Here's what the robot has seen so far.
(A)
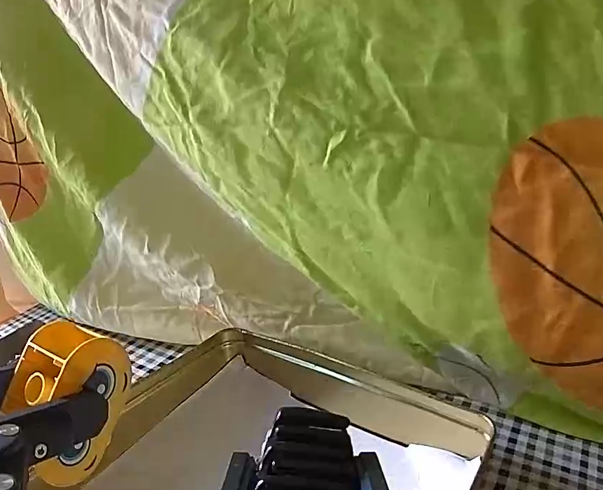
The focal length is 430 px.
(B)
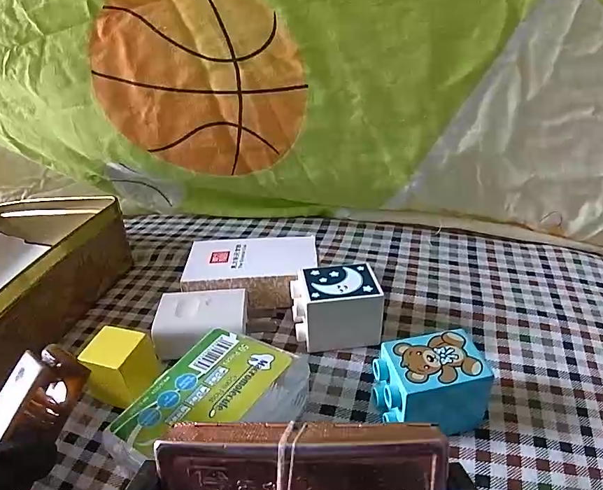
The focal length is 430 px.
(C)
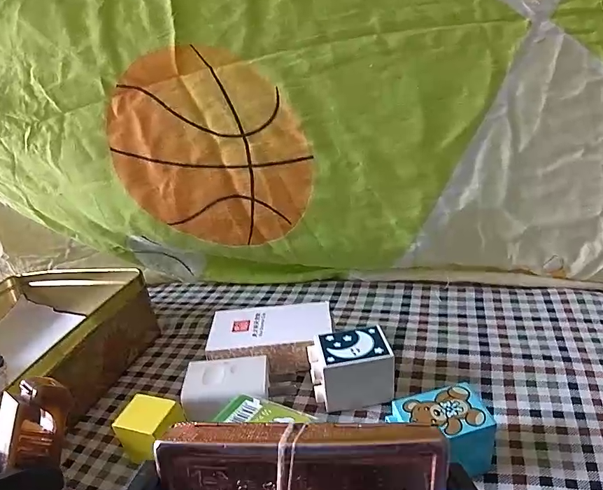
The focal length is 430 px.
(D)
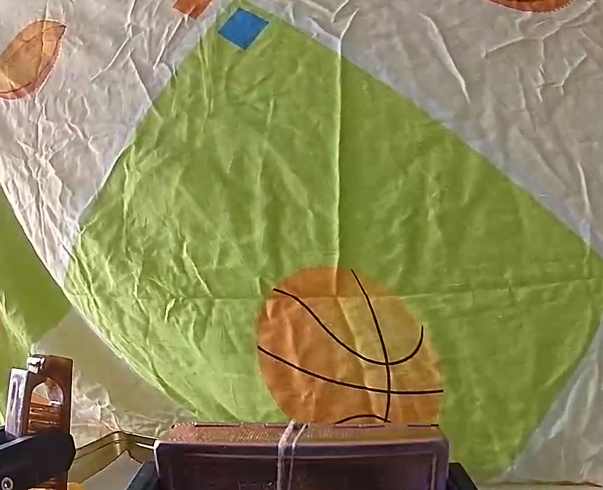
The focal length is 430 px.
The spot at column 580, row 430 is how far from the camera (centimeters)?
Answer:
27.9
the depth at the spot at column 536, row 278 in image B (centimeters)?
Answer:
26.0
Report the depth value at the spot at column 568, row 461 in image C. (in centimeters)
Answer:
15.6
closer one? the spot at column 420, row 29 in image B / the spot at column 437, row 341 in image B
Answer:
spot at column 437, row 341 in image B
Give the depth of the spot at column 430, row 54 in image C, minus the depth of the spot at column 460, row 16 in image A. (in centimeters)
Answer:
7.7
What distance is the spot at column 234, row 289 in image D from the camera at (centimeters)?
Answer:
35.6
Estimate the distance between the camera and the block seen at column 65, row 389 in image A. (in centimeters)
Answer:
13.0
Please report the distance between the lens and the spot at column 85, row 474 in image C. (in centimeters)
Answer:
18.4
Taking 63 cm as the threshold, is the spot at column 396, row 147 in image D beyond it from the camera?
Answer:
No
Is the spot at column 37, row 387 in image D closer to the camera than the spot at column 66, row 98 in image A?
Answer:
Yes
